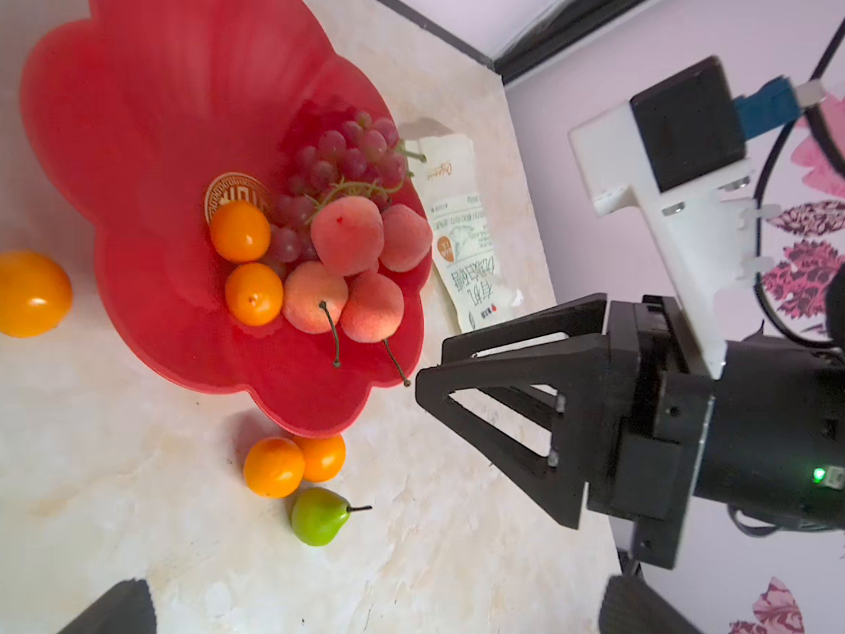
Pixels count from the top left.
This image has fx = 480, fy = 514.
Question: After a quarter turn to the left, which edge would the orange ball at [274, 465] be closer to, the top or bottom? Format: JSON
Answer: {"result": "bottom"}

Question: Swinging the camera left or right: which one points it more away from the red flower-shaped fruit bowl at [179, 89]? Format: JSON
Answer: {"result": "right"}

